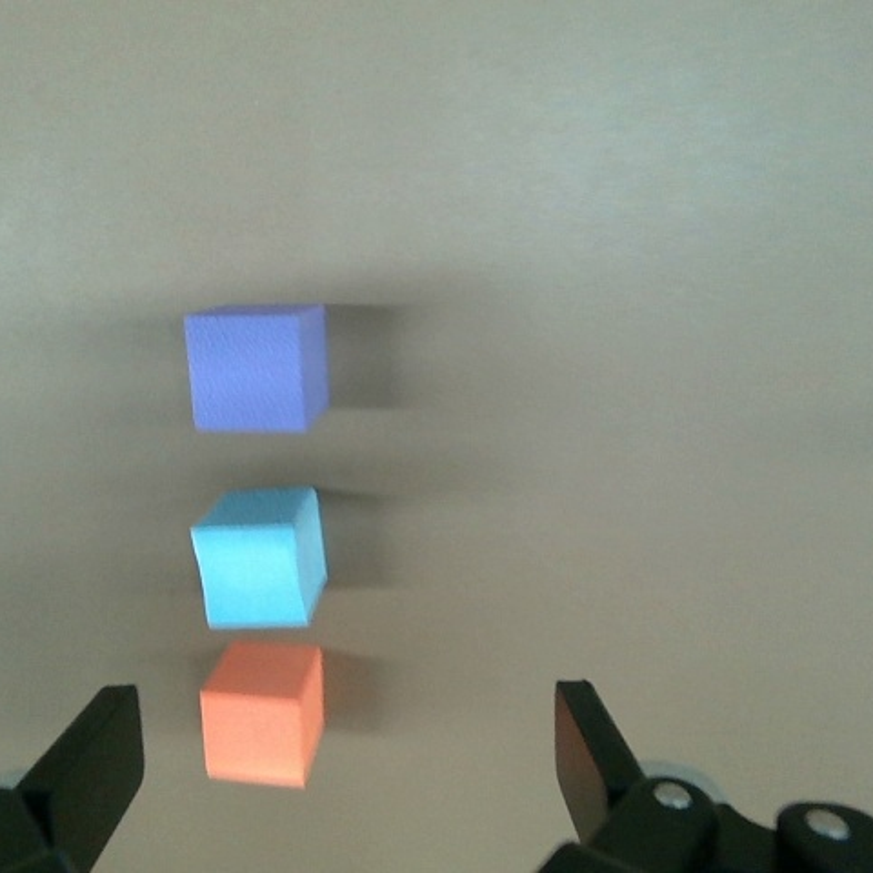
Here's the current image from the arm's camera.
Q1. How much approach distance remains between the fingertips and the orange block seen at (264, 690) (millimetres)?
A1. ~255 millimetres

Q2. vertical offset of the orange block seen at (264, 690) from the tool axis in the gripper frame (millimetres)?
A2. 125 millimetres down

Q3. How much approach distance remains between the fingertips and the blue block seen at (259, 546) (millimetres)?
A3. ~224 millimetres

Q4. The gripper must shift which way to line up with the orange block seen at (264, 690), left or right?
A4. left

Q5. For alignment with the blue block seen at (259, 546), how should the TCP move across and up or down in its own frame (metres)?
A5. 0.062 metres to the left, then 0.025 metres down

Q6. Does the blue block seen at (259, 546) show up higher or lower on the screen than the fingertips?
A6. higher

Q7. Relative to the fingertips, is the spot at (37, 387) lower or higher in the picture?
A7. higher

